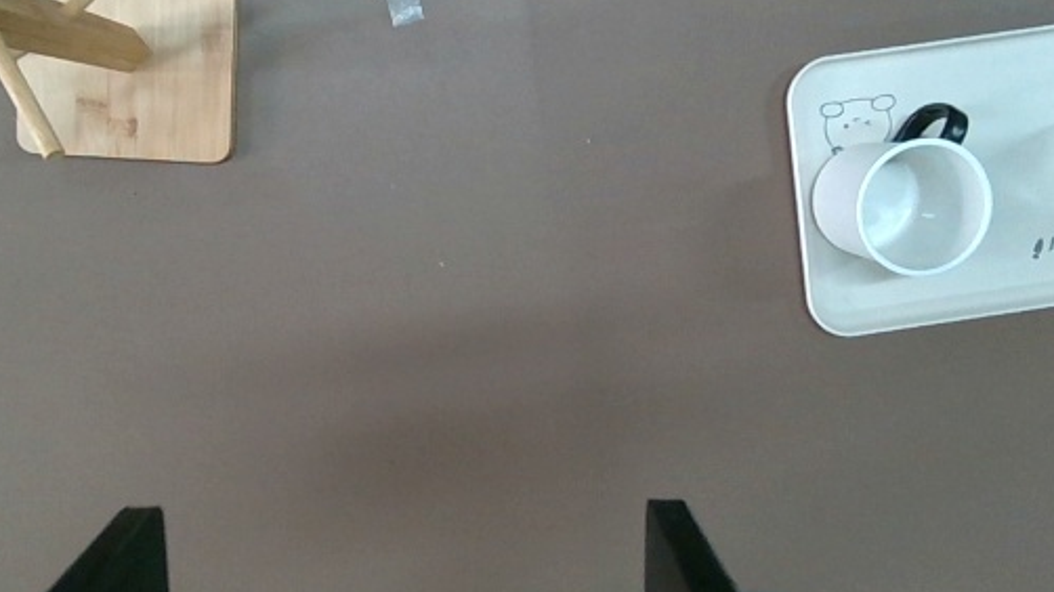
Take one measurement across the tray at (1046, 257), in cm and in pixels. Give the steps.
True size ≈ 22.0 cm
Edge pixels: (950, 41), (988, 316)
Apparent size = sqrt((988 - 950)^2 + (316 - 41)^2) = 278 px
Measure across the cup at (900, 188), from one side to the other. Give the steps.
True size ≈ 10.2 cm
Edge pixels: (877, 143), (944, 271)
Apparent size = sqrt((944 - 877)^2 + (271 - 143)^2) = 144 px
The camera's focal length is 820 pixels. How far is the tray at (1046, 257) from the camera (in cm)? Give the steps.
Depth = focal length * true size / apparent size = 820 * 22.0 / 278 = 64.9 cm
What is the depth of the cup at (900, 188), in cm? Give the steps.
Depth = focal length * true size / apparent size = 820 * 10.2 / 144 = 58.1 cm
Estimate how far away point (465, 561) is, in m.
0.655
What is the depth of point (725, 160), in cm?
63.1
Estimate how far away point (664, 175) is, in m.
0.631
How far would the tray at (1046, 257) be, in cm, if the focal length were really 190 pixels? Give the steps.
Depth = focal length * true size / apparent size = 190 * 22.0 / 278 = 15.0 cm
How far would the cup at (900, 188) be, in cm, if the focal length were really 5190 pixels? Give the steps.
Depth = focal length * true size / apparent size = 5190 * 10.2 / 144 = 367.6 cm
